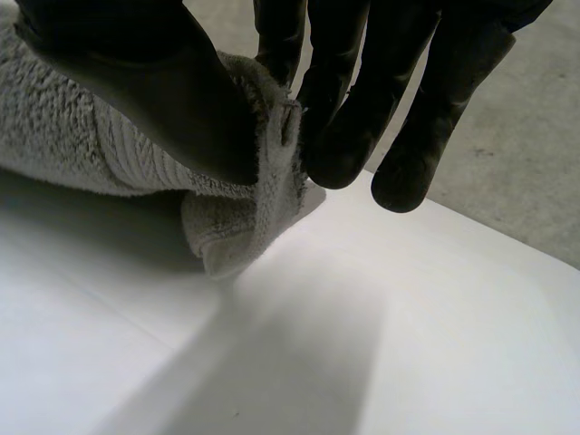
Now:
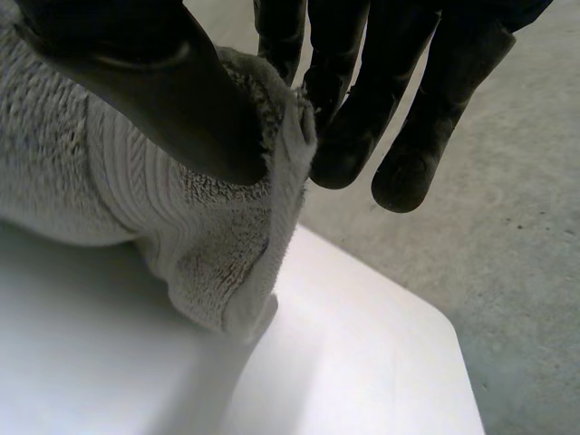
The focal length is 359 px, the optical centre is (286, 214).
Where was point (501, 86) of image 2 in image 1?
out of view
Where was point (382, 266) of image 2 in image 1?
[494, 221]
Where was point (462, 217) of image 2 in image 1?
out of view
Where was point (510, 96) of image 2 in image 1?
out of view
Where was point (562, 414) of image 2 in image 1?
out of view
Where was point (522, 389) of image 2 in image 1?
out of view
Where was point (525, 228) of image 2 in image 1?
out of view
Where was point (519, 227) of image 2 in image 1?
out of view
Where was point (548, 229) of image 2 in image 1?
out of view
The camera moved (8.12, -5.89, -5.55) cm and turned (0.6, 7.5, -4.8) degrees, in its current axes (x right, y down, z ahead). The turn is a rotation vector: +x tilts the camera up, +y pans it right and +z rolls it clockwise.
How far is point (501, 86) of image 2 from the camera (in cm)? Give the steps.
In image 1: out of view, so can't triangulate
Depth ≈ 56.6 cm
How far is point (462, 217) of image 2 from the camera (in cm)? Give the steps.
In image 1: out of view, so can't triangulate
Depth ≈ 63.3 cm
